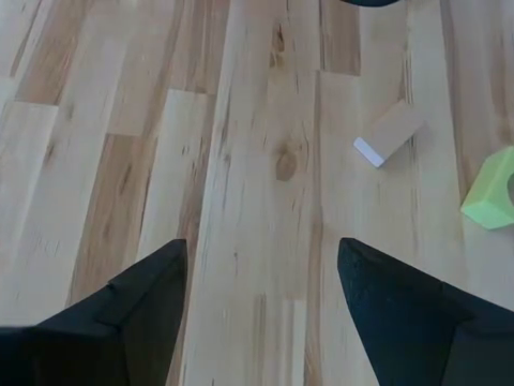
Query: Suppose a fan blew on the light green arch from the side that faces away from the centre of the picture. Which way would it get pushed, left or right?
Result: Left
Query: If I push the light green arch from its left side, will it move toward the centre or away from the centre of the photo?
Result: Away from the centre
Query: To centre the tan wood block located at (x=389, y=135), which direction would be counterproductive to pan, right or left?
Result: Left
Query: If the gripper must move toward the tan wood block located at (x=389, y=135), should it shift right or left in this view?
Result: Right
